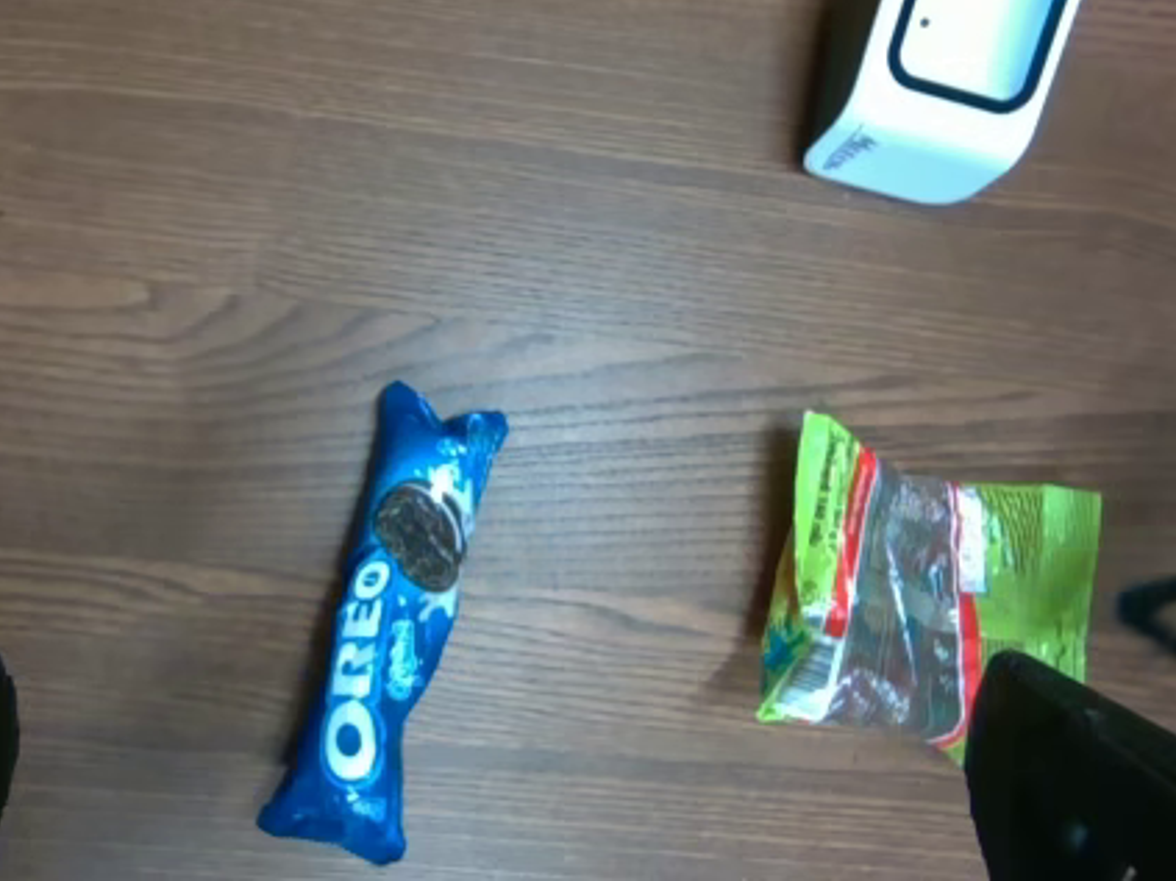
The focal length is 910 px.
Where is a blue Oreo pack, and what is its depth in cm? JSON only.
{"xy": [337, 801], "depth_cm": 35.9}
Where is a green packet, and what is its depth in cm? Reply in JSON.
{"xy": [935, 571], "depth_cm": 42.0}
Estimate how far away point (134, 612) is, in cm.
39.7
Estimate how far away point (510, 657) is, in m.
0.416
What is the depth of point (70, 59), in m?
0.420
